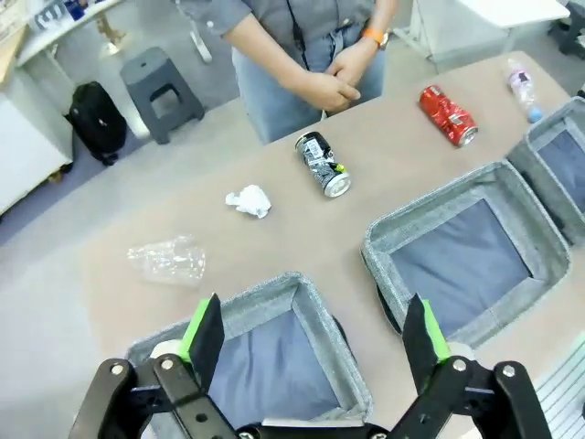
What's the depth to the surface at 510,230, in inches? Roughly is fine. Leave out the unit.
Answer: 19
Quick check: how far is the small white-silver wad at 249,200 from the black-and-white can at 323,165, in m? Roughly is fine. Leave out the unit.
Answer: 0.13
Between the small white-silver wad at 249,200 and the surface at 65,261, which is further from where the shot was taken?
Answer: surface at 65,261
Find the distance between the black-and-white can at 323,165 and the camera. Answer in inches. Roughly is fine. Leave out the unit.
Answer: 21
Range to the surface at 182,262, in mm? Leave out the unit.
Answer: 529
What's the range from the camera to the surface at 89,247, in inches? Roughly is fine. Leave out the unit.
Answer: 22
